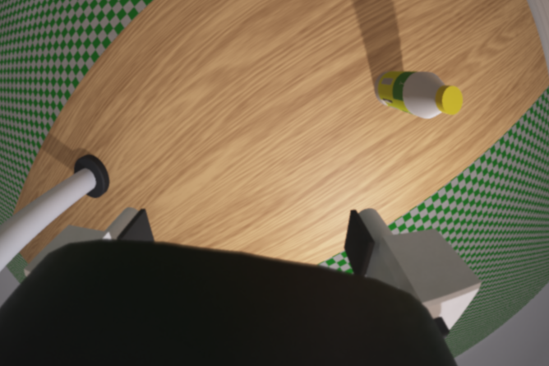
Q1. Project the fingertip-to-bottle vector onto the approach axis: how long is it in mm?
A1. 164 mm

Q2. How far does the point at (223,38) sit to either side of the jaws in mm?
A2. 59 mm to the left

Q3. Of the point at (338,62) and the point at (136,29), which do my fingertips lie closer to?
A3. The point at (338,62)

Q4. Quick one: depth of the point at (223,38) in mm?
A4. 328 mm

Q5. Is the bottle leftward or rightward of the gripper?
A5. Right

